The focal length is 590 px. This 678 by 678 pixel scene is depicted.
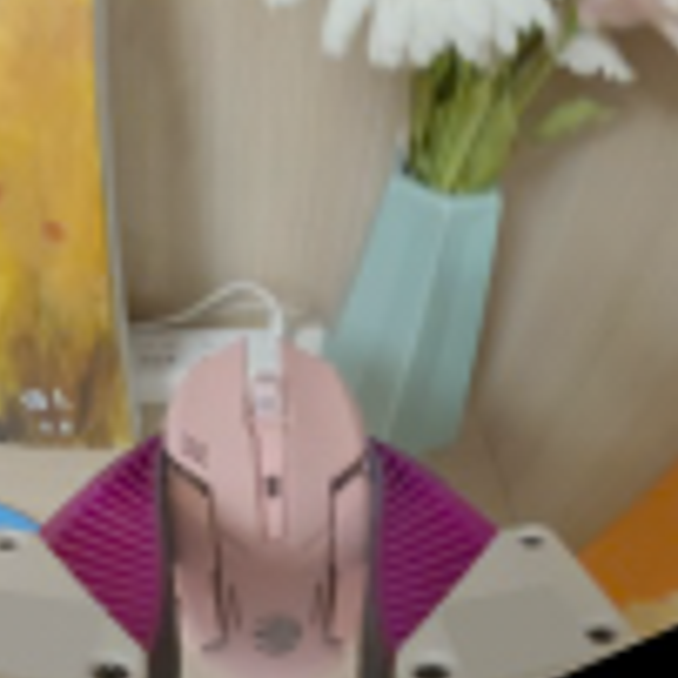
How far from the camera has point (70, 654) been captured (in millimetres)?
73

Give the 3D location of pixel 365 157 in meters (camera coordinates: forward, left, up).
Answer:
(0.371, -0.019, 0.117)

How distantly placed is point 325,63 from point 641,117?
18.7 cm

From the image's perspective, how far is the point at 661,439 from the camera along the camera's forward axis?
0.239 meters

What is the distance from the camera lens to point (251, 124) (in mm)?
340

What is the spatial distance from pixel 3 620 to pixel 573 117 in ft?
0.853

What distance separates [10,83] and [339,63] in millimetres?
191

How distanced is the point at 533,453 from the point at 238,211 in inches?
9.75

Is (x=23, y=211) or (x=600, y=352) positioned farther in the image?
(x=600, y=352)

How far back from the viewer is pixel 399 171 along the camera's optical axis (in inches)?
9.93

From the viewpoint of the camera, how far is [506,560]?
104 mm

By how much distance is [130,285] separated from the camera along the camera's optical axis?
40.5 centimetres

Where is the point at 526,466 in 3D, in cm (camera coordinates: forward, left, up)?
(35.4, -11.9, -8.4)

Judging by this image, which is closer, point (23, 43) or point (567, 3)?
point (567, 3)

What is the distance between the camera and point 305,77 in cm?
32.5

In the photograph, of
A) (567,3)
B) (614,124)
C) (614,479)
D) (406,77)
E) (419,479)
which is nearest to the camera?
(419,479)

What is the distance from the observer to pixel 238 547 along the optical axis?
0.130m

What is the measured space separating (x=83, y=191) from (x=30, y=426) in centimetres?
16.2

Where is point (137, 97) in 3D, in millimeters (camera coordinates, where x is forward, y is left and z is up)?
(312, 118, 141)

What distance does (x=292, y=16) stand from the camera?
0.297 m

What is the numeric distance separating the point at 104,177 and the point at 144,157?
96 mm

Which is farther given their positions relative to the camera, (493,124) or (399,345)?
(399,345)

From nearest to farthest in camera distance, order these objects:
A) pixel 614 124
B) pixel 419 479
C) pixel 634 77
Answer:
pixel 419 479 → pixel 634 77 → pixel 614 124
